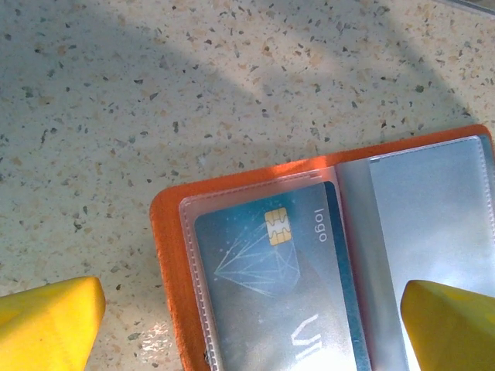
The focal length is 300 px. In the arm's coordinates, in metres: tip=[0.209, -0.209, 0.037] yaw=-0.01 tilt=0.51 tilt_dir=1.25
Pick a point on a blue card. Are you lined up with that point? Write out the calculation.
Blue card: pixel (271, 270)
Spot straight below the gripper: (249, 291)
Gap right in the image ≈ 0.007 m
Gap up in the image ≈ 0.006 m
Image right, in the arm's axes = (cos(yaw), sin(yaw)) = (cos(-0.01), sin(-0.01)) = (1.000, -0.010)
Image up, in the arm's axes = (-sin(yaw), cos(yaw)) = (0.010, 1.000)
Move = gap right * image right + gap up * image up = 0.007 * (1.000, -0.010) + 0.006 * (0.010, 1.000) = (0.007, 0.006) m
New position = tip + move = (0.209, -0.209) + (0.007, 0.006) = (0.216, -0.203) m
Length of the move = sqrt(0.007^2 + 0.006^2) = 0.009 m
Lined up (within 0.02 m)? 0.009 < 0.02, so yes
